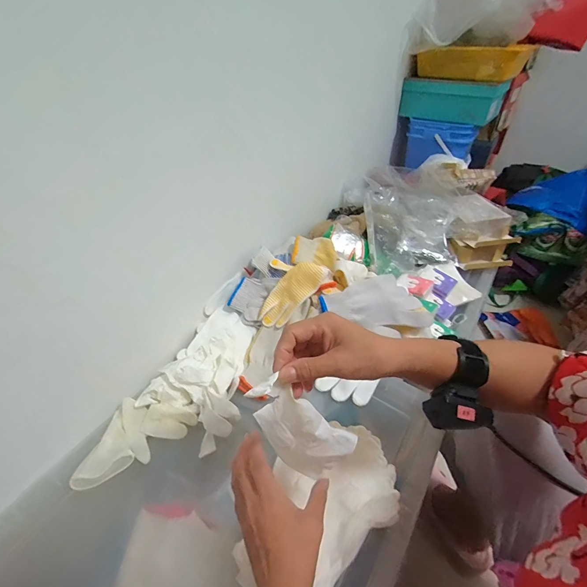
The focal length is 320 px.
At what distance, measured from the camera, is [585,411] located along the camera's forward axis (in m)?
0.30

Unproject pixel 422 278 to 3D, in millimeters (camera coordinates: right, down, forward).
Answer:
(291, -32, 719)

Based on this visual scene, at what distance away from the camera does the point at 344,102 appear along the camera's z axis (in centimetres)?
126.3

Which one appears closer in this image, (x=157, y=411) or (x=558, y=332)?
(x=157, y=411)

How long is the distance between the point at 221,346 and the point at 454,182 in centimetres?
85.0

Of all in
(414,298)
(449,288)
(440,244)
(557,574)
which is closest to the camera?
(557,574)

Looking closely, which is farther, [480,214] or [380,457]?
[480,214]

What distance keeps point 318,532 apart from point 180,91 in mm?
1317

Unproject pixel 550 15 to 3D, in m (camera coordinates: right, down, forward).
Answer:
(0.855, -0.923, 1.064)

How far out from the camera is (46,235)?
0.91 meters

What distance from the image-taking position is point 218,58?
4.580 ft

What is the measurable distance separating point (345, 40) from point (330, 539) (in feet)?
4.94

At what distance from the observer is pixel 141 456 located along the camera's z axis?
1.685ft

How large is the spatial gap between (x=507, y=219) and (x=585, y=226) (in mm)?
652

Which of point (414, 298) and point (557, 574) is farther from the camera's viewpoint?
point (414, 298)

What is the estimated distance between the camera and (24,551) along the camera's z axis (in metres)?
0.45

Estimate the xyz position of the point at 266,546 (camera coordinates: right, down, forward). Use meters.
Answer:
(-0.026, 0.244, 0.309)

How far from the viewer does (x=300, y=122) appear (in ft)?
4.28

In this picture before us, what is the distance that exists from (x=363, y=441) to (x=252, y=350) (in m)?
0.26

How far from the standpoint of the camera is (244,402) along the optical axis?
0.59 m

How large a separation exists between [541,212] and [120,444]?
1.55 m

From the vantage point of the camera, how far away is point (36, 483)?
49.6cm

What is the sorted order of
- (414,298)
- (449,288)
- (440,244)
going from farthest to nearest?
(440,244) > (449,288) > (414,298)
